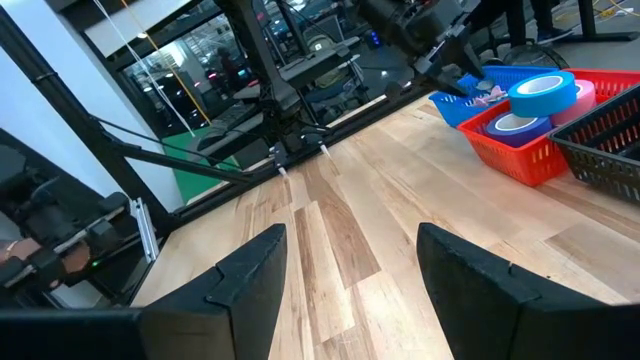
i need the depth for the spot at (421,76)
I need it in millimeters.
447

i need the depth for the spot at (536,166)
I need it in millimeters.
317

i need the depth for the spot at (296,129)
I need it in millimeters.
752

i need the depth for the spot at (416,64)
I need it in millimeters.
451

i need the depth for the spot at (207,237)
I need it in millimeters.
633

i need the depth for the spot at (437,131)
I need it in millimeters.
553

